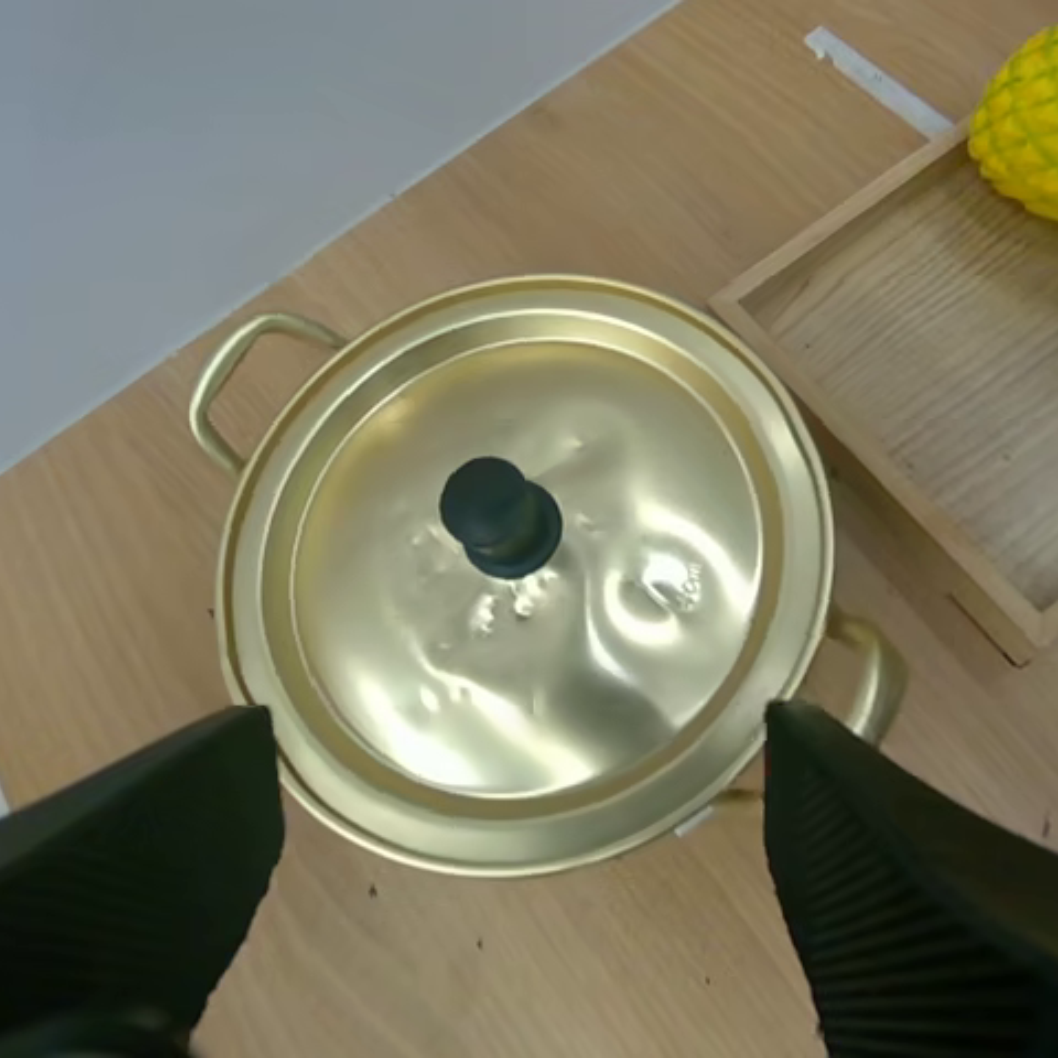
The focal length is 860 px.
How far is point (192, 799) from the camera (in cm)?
9.5
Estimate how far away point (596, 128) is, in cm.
37.3
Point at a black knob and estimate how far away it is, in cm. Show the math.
Position in the image: (499, 512)
Endpoints: (454, 471), (546, 563)
Apparent span = sqrt((546 - 454)^2 + (563 - 471)^2) = 130 px
Actual span ≈ 3.4 cm
Depth = focal length * actual span / apparent span = 860 * 3.4 / 130 = 22.5 cm
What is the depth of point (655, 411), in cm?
24.4
